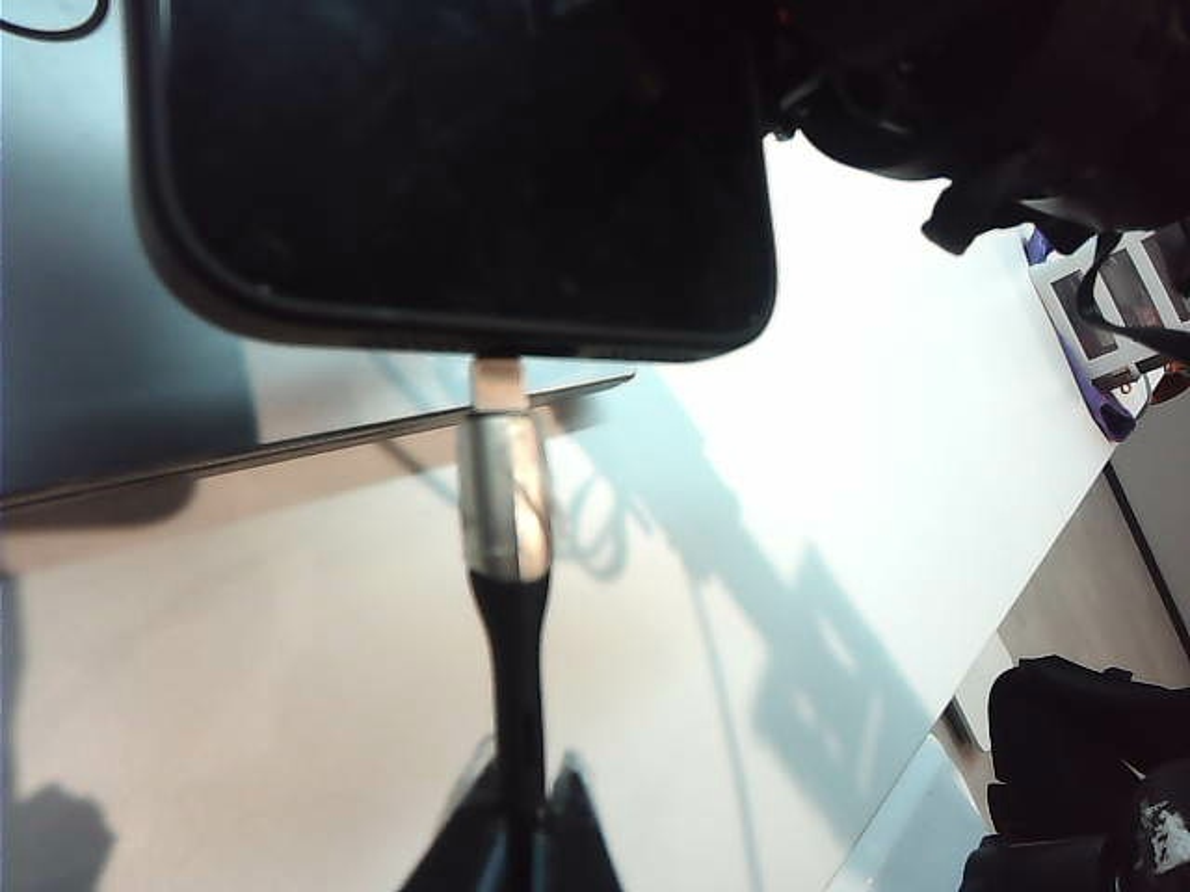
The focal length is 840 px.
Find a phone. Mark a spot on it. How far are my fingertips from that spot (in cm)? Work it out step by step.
Where the fingertips would meet: pixel (528, 786), depth ≈ 9.5 cm
Phone: pixel (428, 175), depth ≈ 8.9 cm
Forward = object depth - fingertip depth = 8.9 - 9.5 = -0.6 cm
Right of the fingertips ≈ -1.0 cm
Down from the fingertips ≈ -6.7 cm
Total distance = sqrt(forward^2 + right^2 + down^2) = sqrt((-0.6)^2 + (-1.0)^2 + (-6.7)^2) = 6.8 cm
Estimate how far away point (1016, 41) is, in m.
0.142
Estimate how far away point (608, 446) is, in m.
0.299
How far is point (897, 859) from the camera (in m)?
0.345
